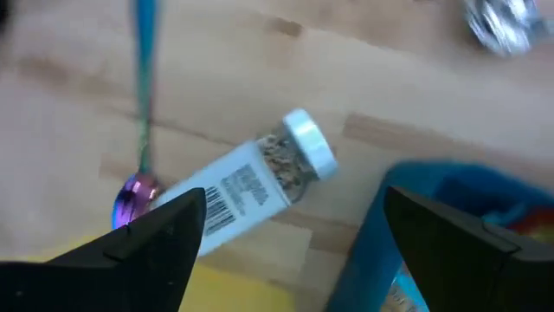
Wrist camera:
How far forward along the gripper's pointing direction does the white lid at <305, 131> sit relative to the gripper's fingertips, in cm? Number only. 4.7
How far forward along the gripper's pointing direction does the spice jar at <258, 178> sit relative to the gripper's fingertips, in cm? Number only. 4.1
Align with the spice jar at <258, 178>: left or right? left
